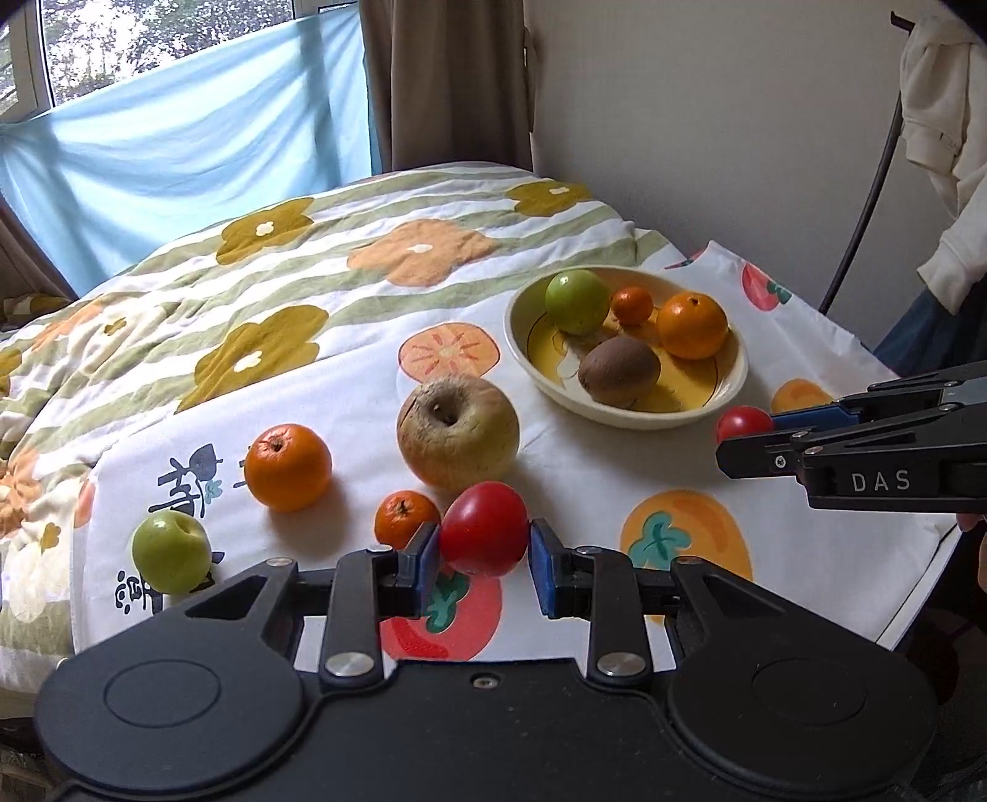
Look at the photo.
The horizontal direction the red tomato at (485, 527) must move in the image to reach the small green apple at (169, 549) is left.
the depth move for the small green apple to reach the red tomato at (485, 527), relative to the camera, is closer
